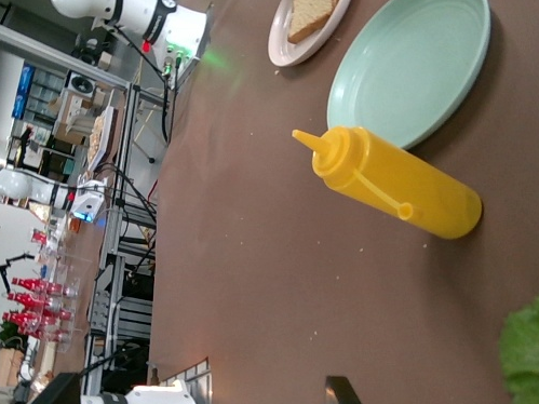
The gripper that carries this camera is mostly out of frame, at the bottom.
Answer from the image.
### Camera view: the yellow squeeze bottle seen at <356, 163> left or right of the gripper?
right

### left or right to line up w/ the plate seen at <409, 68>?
right

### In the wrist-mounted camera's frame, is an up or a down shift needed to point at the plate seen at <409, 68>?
up

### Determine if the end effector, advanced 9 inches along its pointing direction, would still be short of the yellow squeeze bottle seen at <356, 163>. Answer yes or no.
no

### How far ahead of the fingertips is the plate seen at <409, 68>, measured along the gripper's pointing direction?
roughly 12.2 inches

